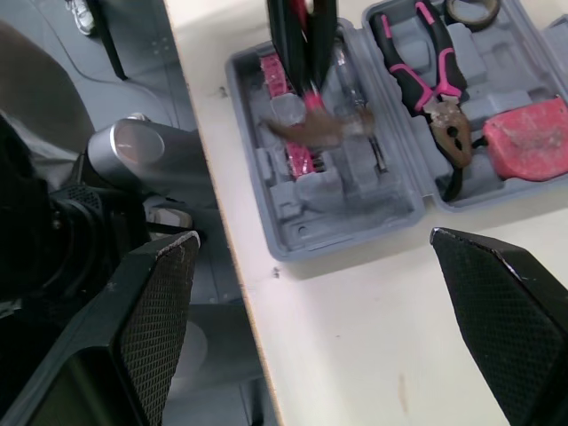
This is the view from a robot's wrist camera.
What's the distance between the pink-handled pliers at (x=450, y=74) and the point at (x=354, y=338)?
A. 9 cm B. 22 cm C. 14 cm
B
What's the distance to the pink-handled pliers at (x=450, y=74) from the camera position?
A. 64 cm B. 27 cm C. 42 cm
B
distance from camera to the point at (x=354, y=338)?
A. 13 cm B. 26 cm
B
How far does the point at (x=507, y=193) lie from the point of view of this shot?
A. 9 cm B. 25 cm C. 15 cm
B
